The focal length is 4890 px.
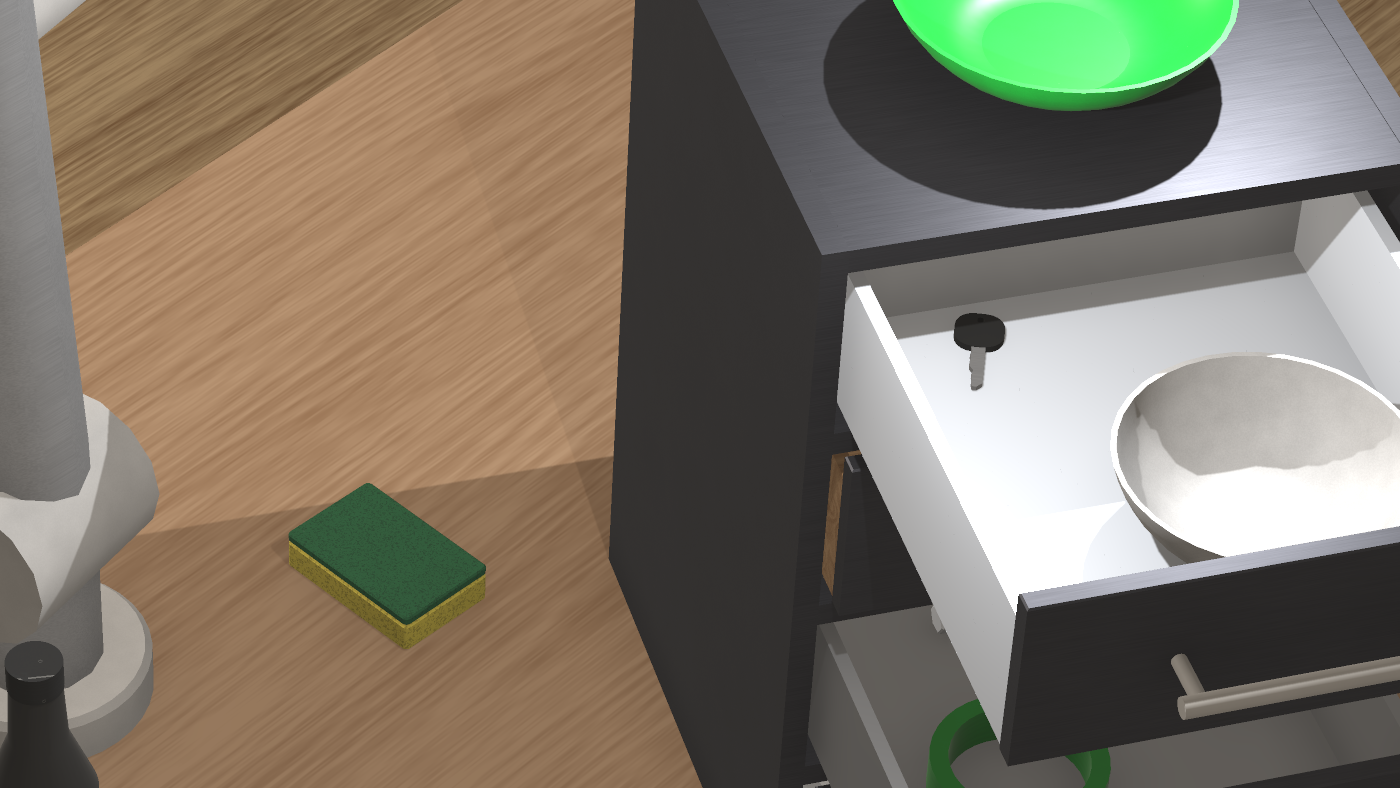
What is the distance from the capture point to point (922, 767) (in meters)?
2.613

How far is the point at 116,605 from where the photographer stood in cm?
282.3

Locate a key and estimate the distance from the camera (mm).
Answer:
[978, 341], 2503 mm

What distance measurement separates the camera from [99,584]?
108.51 inches

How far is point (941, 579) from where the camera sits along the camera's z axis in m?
2.346

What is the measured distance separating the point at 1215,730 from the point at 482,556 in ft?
1.638

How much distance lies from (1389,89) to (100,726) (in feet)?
2.682

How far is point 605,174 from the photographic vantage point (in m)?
3.195

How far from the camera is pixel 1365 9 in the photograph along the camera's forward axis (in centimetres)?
488.9

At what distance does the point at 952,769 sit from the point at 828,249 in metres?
0.368

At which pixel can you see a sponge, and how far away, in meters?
[387, 565], 2.870 meters

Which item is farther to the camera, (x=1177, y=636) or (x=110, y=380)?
(x=110, y=380)

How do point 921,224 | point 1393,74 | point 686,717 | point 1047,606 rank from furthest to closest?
point 1393,74
point 686,717
point 921,224
point 1047,606

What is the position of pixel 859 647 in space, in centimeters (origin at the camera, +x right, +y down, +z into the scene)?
(8.7, 13.9, 267.9)

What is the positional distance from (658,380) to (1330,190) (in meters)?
0.453

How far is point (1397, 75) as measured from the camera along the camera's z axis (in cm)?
481.0

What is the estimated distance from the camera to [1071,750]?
90.14 inches

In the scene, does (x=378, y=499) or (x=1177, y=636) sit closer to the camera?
(x=1177, y=636)

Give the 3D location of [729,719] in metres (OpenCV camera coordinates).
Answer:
(0.016, 0.180, 2.697)
